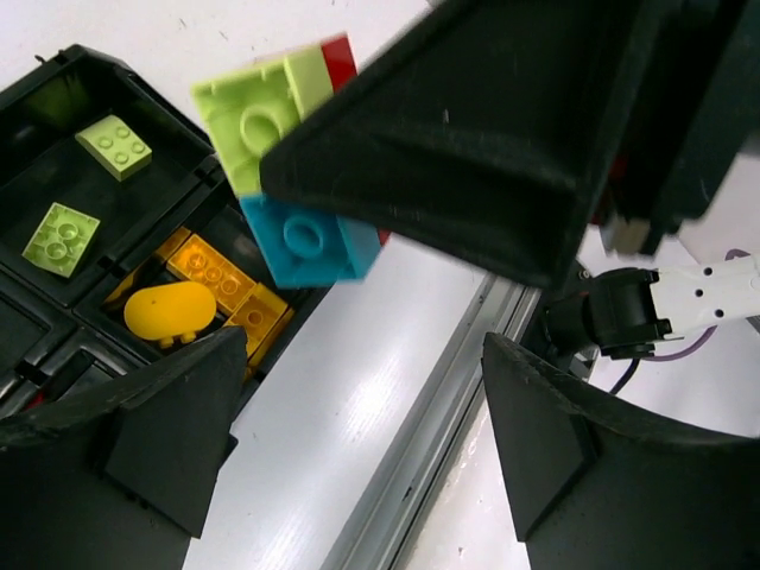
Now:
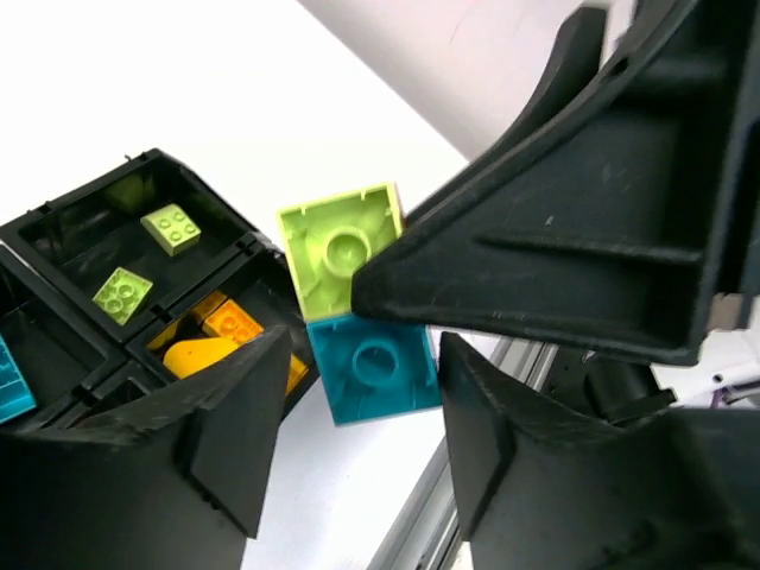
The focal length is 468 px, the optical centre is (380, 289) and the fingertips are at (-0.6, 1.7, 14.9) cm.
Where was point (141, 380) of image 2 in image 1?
[97, 348]
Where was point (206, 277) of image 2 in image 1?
[161, 217]
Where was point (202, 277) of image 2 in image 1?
[157, 217]
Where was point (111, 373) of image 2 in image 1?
[59, 343]
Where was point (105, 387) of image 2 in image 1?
[54, 361]
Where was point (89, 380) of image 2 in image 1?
[34, 354]
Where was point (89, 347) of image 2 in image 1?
[28, 315]
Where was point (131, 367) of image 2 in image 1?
[83, 334]
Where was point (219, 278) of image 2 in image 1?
[177, 217]
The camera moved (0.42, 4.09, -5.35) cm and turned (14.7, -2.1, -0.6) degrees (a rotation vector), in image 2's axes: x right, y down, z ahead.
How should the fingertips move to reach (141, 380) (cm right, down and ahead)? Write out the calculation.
Match in image 1: (97, 348)
Lens distortion: small
Without the rotation = (97, 348) rotated by (-14.7, 2.1, 0.6) degrees = (101, 471)
Parallax in y = 471 - 380 = 91 px
Pixels from centre = 471 - 289 = 182 px
Depth = (focal length * move down - pixels from centre * move ahead) / parallax = (468 * 4.09 - 182 * (-5.35)) / 91 = (1914.12 - (-973.7)) / 91 = 2887.82 / 91 = 31.7 cm
Right of the camera = (x - centre x) * depth / focal length = (141 - 380) * 31.7 / 468 = -16.2 cm
Down from the camera = (y - centre y) * depth / focal length = (380 - 289) * 31.7 / 468 = 6.2 cm
Offset = (right, down, depth) - fingertips = (-16.2, 6.2, 31.7) - (-0.6, 1.7, 14.9) = (-15.6, 4.5, 16.8) cm
Between the fingers? no
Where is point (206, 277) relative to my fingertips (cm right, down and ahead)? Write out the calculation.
Match in image 1: (161, 217)
Lens distortion: small
Without the rotation = (161, 217) rotated by (-14.7, 2.1, 0.6) degrees = (183, 336)
Parallax in y = 336 - 277 = 59 px
Pixels from centre = 336 - 289 = 47 px
Depth = (focal length * move down - pixels from centre * move ahead) / parallax = (468 * 4.09 - 47 * (-5.35)) / 59 = (1914.12 - (-251.45)) / 59 = 2165.57 / 59 = 36.7 cm
Right of the camera = (x - centre x) * depth / focal length = (206 - 380) * 36.7 / 468 = -13.6 cm
Down from the camera = (y - centre y) * depth / focal length = (277 - 289) * 36.7 / 468 = -0.9 cm
Offset = (right, down, depth) - fingertips = (-13.6, -0.9, 36.7) - (-0.6, 1.7, 14.9) = (-13.0, -2.6, 21.8) cm
Between the fingers? no
